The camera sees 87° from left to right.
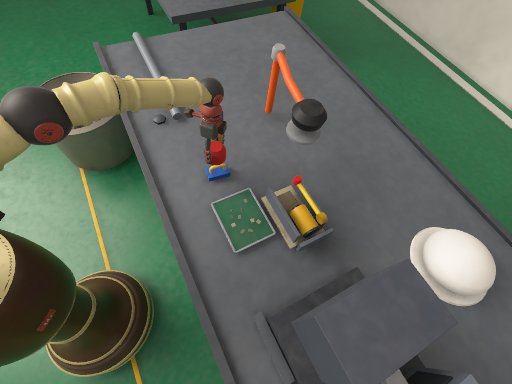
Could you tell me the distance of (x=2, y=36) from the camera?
2770 mm

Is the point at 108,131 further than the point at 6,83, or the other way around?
the point at 6,83

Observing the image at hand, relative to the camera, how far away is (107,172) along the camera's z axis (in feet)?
6.925

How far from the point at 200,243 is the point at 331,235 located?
1.689 ft

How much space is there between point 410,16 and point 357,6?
2.328 feet

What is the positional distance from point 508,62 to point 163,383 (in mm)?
4186

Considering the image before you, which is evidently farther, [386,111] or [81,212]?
[81,212]

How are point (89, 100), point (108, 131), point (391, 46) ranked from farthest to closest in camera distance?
point (391, 46)
point (108, 131)
point (89, 100)

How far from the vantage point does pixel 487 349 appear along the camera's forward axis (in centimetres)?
91.7

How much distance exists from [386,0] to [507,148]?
2.543 metres

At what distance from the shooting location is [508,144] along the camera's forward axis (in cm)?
266.7

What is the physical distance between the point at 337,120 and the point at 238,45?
77.2 cm

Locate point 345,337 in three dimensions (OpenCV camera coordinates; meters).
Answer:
(0.184, 0.300, 0.551)

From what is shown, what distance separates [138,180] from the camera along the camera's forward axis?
6.893ft

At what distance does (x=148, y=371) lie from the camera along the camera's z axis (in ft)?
4.980

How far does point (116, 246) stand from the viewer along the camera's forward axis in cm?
183.9

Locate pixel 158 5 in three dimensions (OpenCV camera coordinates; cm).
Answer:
(-120.2, -229.9, 329.9)

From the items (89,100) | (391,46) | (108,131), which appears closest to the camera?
(89,100)

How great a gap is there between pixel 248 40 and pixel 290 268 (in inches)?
54.88

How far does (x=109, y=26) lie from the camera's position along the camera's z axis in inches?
118.50

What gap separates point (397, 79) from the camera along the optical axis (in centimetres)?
301.2

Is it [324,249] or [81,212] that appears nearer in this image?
[324,249]

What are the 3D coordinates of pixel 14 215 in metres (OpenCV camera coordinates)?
(-1.697, 0.165, 1.880)
